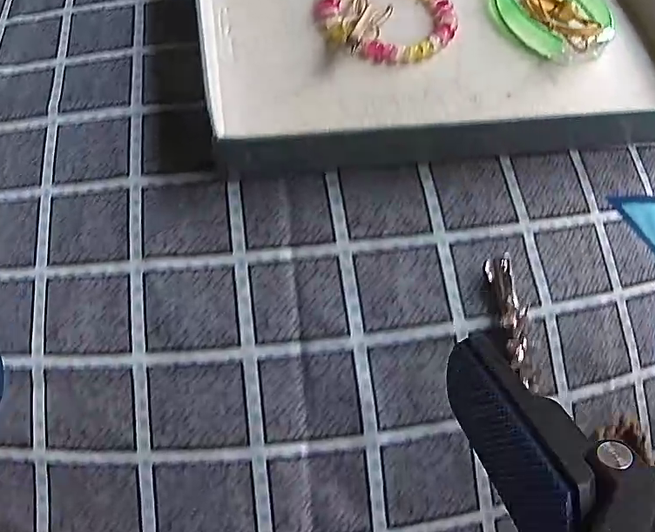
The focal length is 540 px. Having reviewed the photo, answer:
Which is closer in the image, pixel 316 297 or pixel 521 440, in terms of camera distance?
pixel 521 440

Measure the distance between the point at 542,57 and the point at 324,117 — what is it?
5.27 inches

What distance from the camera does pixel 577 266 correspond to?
0.763ft

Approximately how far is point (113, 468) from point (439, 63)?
238 millimetres

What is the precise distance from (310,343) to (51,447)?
0.363ft

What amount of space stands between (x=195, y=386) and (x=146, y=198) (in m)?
0.08

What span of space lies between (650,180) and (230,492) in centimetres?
25.4

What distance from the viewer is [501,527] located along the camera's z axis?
0.19m

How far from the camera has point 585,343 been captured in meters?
0.22

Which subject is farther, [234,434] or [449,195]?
[449,195]

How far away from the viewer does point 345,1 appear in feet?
0.86

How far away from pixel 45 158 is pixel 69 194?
0.03 m

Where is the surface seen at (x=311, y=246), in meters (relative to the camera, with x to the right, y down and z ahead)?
(-0.007, -0.008, 0.222)

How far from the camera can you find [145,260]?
21.3 centimetres

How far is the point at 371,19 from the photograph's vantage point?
258 mm

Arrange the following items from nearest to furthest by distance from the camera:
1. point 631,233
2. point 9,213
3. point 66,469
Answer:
point 66,469, point 9,213, point 631,233

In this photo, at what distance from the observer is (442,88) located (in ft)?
0.83

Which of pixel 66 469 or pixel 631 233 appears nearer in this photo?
pixel 66 469

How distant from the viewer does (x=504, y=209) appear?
23.8 centimetres

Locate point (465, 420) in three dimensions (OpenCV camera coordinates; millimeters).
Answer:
(30, 33, 108)

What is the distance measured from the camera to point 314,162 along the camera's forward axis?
8.68 inches

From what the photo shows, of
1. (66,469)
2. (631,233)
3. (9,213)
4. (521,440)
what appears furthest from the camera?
(631,233)

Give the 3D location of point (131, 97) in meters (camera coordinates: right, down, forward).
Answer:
(-0.094, -0.080, 0.237)
